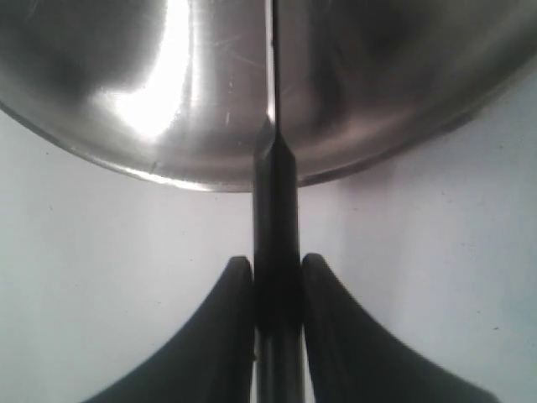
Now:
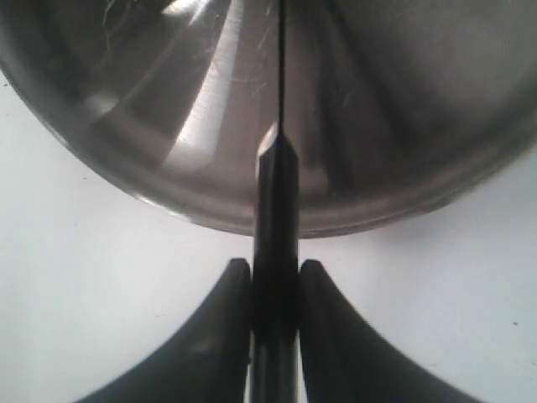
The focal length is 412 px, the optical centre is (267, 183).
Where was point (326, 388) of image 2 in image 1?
on the gripper
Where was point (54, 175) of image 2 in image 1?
[28, 153]
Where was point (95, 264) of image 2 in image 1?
[84, 252]
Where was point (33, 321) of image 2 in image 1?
[31, 319]
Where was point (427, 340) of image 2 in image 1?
[474, 317]
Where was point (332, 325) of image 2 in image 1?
on the gripper
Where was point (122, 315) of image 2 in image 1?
[120, 307]
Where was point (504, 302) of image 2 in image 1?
out of view
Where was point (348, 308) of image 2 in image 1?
on the gripper
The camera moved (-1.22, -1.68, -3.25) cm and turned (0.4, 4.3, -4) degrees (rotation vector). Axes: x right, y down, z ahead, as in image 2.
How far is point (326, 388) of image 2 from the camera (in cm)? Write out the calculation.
In image 1: it moves with the camera, so can't triangulate
Depth: about 7.0 cm
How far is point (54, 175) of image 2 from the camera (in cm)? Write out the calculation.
In image 1: (28, 153)
Lens distortion: small
Corrected for the turn = (28, 153) rotated by (-0.4, -4.3, 4) degrees = (-12, 136)
Parallax in x = -12 - 54 = -66 px
Pixels from centre = -12 - 267 = -279 px
Depth = (focal length * move right - pixels from centre * move ahead) / parallax = (412 * (-1.22) - (-279) * (-3.25)) / (-66) = (-502.64 - 906.75) / (-66) = -1409.39 / (-66) = 21.4 cm
